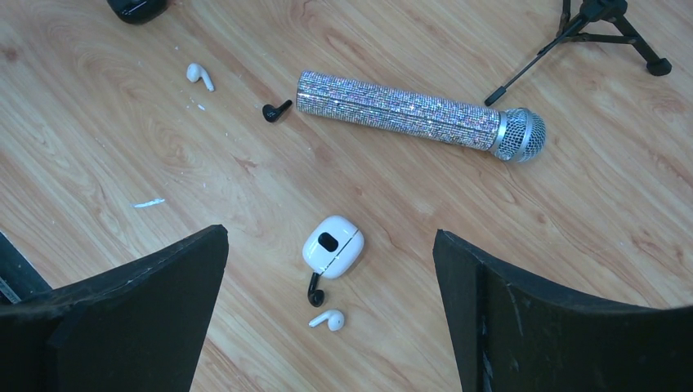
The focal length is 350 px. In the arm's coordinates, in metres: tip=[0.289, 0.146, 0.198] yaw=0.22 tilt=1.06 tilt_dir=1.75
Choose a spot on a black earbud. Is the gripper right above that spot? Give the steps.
Black earbud: at (316, 294)
Spot straight below the gripper: (325, 248)
Gap right in the image ≈ -0.009 m
Gap up in the image ≈ -0.040 m
Image right, in the arm's axes = (cos(yaw), sin(yaw)) = (cos(0.22), sin(0.22)) = (0.976, 0.218)
Image up, in the arm's axes = (-sin(yaw), cos(yaw)) = (-0.218, 0.976)
Move = gap right · image right + gap up · image up = -0.009 · (0.976, 0.218) + (-0.040) · (-0.218, 0.976) = (0.000, -0.041) m
New position = tip + move = (0.289, 0.146) + (0.000, -0.041) = (0.289, 0.105) m
Length of the move = √(0.000² + (-0.041)²) = 0.041 m
Lined up (within 0.02 m)? 0.041 ≥ 0.02, so no
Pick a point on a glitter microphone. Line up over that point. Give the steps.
Glitter microphone: at (506, 132)
Spot straight below the gripper: (325, 248)
Gap right in the image ≈ 0.160 m
Gap up in the image ≈ 0.100 m
Image right, in the arm's axes = (cos(yaw), sin(yaw)) = (cos(0.22), sin(0.22)) = (0.976, 0.218)
Image up, in the arm's axes = (-sin(yaw), cos(yaw)) = (-0.218, 0.976)
Move = gap right · image right + gap up · image up = 0.160 · (0.976, 0.218) + 0.100 · (-0.218, 0.976) = (0.134, 0.132) m
New position = tip + move = (0.289, 0.146) + (0.134, 0.132) = (0.423, 0.278) m
Length of the move = √(0.134² + 0.132²) = 0.188 m
Already lined up (within 0.02 m)? 0.188 ≥ 0.02, so no
